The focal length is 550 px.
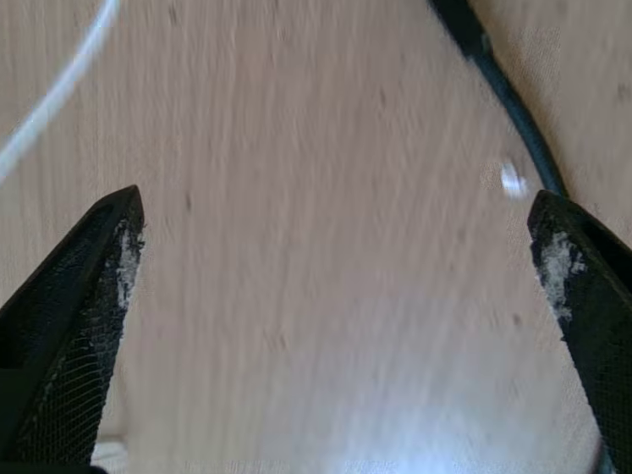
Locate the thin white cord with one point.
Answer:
[19, 147]

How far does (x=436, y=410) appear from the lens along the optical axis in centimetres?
20.7

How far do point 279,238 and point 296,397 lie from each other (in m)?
0.067

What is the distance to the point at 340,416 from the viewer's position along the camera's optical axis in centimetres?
21.3

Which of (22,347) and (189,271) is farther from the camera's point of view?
(189,271)

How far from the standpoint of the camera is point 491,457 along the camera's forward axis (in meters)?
0.212

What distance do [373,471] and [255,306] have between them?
0.283 feet

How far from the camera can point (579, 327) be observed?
10.3cm

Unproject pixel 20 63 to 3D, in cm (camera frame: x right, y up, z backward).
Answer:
(-9.7, 5.7, -17.3)

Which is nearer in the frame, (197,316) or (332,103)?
(332,103)

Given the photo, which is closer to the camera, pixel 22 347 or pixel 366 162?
pixel 22 347

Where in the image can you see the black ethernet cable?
[511,112]

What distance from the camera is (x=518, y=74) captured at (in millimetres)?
158

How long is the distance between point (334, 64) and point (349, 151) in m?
0.026

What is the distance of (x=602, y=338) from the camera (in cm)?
9.6

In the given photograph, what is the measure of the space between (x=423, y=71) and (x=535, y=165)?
1.69 inches

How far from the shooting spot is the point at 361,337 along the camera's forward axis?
0.648 feet

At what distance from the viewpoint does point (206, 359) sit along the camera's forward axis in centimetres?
21.0

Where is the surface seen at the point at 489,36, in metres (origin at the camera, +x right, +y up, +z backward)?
(0.048, 0.056, -0.155)
